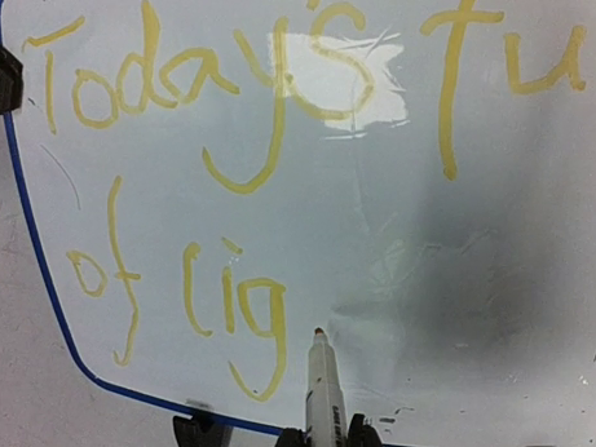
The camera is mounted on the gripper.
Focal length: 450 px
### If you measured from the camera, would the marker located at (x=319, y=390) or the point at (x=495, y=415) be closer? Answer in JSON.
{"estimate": "marker located at (x=319, y=390)"}

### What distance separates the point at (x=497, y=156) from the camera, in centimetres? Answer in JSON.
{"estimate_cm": 11.7}

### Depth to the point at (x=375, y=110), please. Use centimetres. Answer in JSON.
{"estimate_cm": 12.3}

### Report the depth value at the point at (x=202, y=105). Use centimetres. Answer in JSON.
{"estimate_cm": 13.8}

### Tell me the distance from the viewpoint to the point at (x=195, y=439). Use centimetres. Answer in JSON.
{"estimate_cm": 18.9}

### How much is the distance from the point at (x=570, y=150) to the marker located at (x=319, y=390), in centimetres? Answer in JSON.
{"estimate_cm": 9.6}

